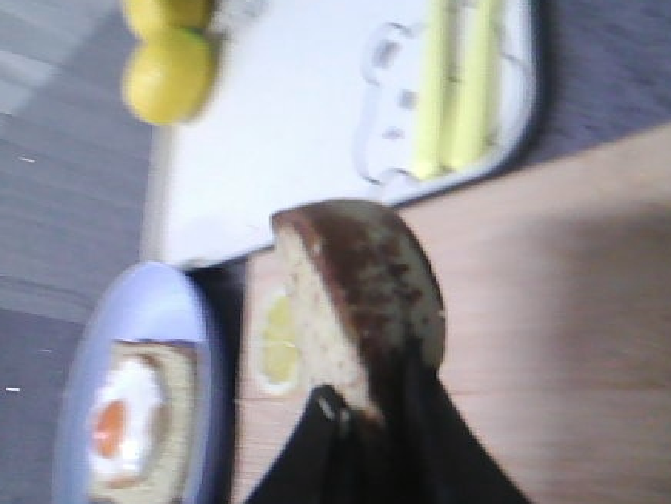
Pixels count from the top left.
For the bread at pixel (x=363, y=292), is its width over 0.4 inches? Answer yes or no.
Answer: yes
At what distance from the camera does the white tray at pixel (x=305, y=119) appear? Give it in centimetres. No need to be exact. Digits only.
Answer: 47
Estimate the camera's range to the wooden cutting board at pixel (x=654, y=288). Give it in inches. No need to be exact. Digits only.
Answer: 10
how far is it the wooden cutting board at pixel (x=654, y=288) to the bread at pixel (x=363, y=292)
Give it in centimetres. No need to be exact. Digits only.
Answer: 17
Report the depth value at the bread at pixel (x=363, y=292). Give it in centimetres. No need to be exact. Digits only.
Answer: 11
